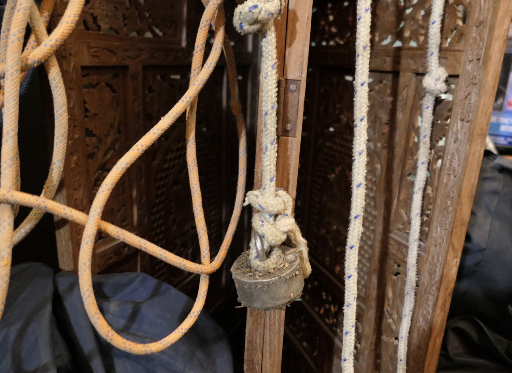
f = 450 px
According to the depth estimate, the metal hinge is 46.8 centimetres from the camera.
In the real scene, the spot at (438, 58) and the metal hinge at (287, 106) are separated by 23.7 centimetres, point to point.
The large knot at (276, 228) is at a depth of 45.3 centimetres.
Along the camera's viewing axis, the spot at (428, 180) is 62.2 centimetres out.
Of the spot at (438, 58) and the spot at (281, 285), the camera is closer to the spot at (281, 285).
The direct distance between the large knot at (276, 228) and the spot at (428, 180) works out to 28.1 centimetres.
